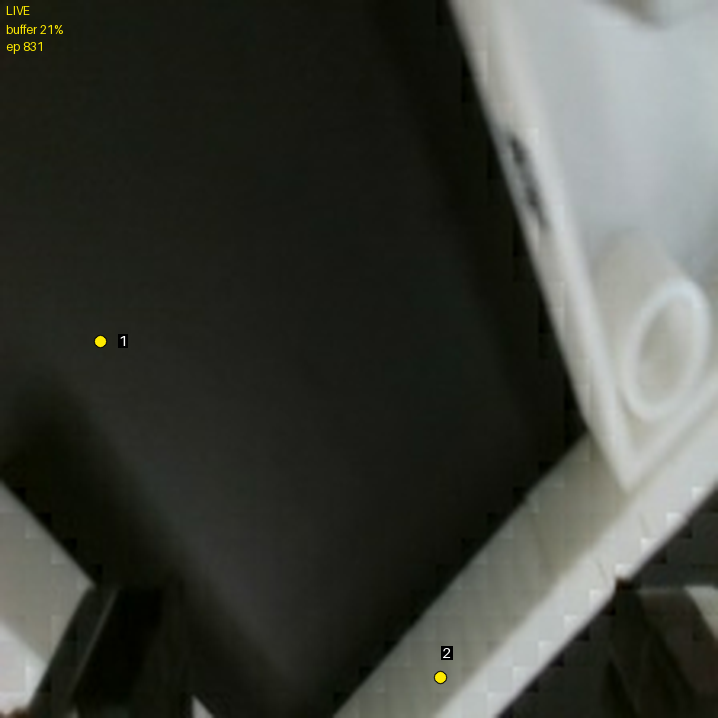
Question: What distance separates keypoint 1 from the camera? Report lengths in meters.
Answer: 0.175 meters.

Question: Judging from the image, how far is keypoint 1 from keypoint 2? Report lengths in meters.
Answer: 0.156 meters.

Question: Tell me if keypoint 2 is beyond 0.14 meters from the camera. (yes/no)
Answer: Yes.

